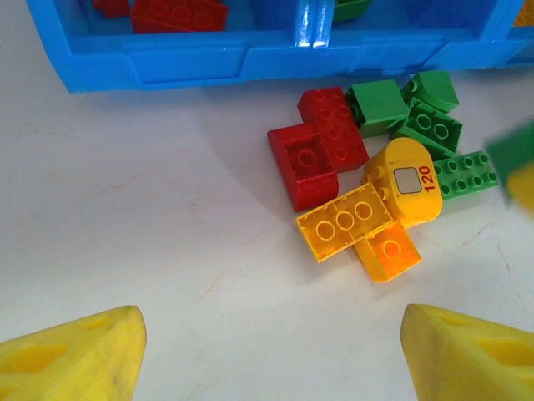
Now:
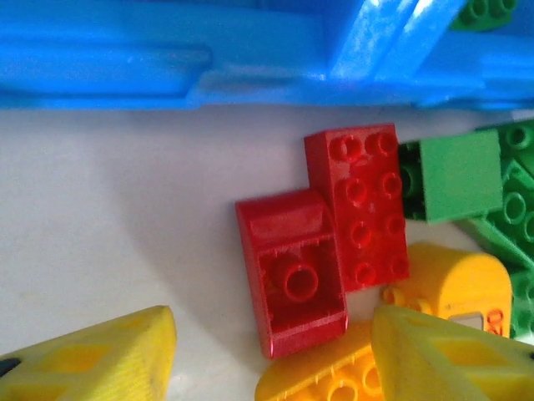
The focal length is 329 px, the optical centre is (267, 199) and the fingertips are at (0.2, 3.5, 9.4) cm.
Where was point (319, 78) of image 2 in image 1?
[291, 48]
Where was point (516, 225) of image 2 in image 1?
[428, 130]
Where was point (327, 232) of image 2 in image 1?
[315, 132]
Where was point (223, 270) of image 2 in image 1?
[266, 170]
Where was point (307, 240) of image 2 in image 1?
[306, 136]
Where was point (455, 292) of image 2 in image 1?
[394, 156]
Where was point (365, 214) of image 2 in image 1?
[334, 125]
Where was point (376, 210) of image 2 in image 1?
[340, 123]
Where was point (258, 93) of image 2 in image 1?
[269, 65]
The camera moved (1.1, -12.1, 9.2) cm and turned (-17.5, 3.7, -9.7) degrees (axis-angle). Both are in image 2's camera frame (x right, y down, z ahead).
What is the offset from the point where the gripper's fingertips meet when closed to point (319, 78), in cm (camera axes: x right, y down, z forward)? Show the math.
Match in image 1: (291, 48)
Lens distortion: small
Corrected for the turn = (291, 48) rotated by (17.5, -3.7, 9.7) degrees = (313, -90)
Shift in y = -90 − 78 = -168 px
Pixels from centre = -90 − 199 = -289 px
Depth = (focal length × move down − pixels from centre × move ahead) / shift = (329 × (-12.1) − (-289) × 9.2) / (-168) = (-3980.9 − (-2658.8)) / (-168) = -1322.1 / (-168) = 7.9 cm
Right of the camera = (x − centre x) × depth / focal length = (319 − 267) × 7.9 / 329 = 1.2 cm
Down from the camera = (y − centre y) × depth / focal length = (78 − 199) × 7.9 / 329 = -2.9 cm
From the fingertips = (right, down, depth) − fingertips = (1.2, -2.9, 7.9) − (0.2, 3.5, 9.4) = (1.0, -6.4, -1.5) cm
Would the fingertips close on that exact spot? no
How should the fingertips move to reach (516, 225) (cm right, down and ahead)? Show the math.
Match in image 1: (428, 130)
Lens distortion: small
Corrected for the turn = (428, 130) rotated by (17.5, -3.7, 9.7) degrees = (436, 49)
Shift in y = 49 − 225 = -176 px
Pixels from centre = 49 − 199 = -150 px
Depth = (focal length × move down − pixels from centre × move ahead) / shift = (329 × (-12.1) − (-150) × 9.2) / (-176) = (-3980.9 − (-1380)) / (-176) = -2600.9 / (-176) = 14.8 cm
Right of the camera ≈ 11.4 cm
Down from the camera ≈ 1.2 cm
From the fingertips = (right, down, depth) − fingertips = (11.4, 1.2, 14.8) − (0.2, 3.5, 9.4) = (11.2, -2.3, 5.4) cm
Would the fingertips close on that exact spot? no
